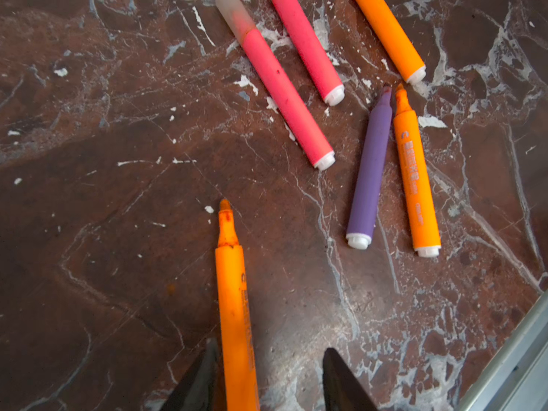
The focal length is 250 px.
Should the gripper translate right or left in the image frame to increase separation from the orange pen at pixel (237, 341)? right
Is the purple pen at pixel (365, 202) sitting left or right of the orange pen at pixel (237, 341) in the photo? right
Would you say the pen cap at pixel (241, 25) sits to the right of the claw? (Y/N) N.
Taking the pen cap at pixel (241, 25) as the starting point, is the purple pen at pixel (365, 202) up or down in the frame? down
